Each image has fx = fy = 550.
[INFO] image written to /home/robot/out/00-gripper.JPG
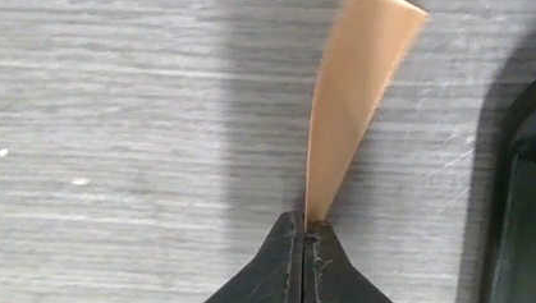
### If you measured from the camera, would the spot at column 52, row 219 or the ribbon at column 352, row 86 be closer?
ribbon at column 352, row 86

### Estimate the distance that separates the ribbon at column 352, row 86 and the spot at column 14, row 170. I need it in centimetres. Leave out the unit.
9.6

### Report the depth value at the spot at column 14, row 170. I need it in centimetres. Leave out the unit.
15.9

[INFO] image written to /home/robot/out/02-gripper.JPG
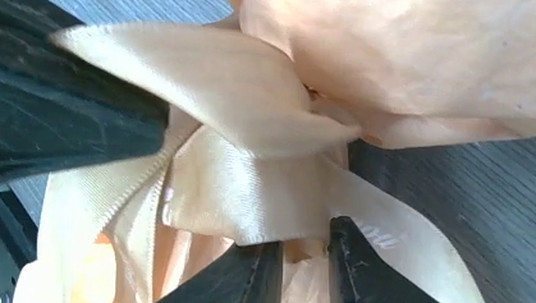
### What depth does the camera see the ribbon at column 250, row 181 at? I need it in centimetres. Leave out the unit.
11.3

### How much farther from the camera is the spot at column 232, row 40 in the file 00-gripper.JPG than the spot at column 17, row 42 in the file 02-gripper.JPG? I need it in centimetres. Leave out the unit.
4.1

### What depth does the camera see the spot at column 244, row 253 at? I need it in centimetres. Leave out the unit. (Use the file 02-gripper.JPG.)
11.1

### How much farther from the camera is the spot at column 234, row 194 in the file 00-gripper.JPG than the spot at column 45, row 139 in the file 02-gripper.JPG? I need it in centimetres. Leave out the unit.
4.3

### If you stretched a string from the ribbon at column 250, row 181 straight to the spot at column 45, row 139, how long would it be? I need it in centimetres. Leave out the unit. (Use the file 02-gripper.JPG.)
4.0

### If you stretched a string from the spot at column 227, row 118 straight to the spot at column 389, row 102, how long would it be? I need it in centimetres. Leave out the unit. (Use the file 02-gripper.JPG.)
3.1

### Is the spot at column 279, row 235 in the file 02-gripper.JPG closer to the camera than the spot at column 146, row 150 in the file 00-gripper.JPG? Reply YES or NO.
YES

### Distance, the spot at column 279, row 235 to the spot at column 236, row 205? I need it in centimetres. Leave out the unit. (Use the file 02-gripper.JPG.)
1.1

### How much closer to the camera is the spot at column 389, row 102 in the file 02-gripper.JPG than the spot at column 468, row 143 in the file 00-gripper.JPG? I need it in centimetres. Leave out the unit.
3.4

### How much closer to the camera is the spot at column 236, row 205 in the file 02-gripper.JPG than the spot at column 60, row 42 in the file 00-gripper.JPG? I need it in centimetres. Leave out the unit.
2.9

